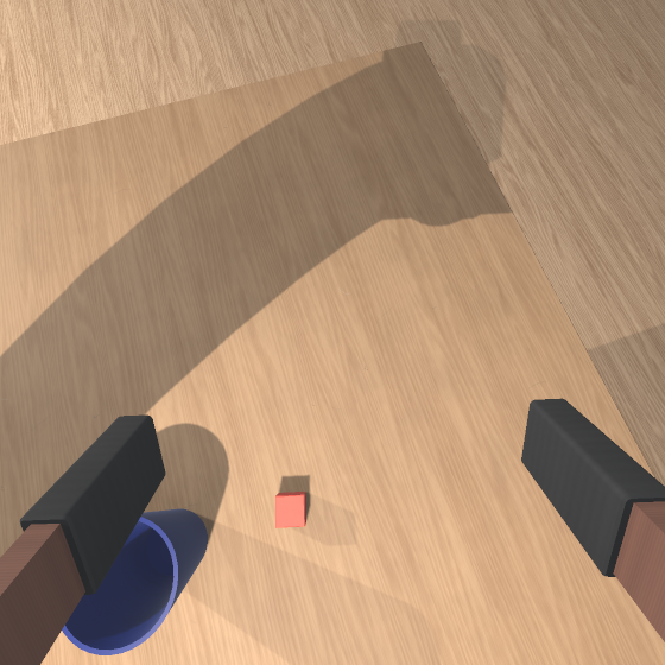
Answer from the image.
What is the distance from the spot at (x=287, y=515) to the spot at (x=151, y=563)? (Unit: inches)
about 5.2 inches
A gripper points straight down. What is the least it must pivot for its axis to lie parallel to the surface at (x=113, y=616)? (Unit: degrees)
about 7 deg
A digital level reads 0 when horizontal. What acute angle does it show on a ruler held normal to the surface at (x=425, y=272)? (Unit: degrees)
about 90 deg
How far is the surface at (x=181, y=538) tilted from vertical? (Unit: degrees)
about 7 deg
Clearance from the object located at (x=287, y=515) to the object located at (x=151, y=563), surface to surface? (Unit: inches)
about 2.5 inches
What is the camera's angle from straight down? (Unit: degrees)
about 16 deg
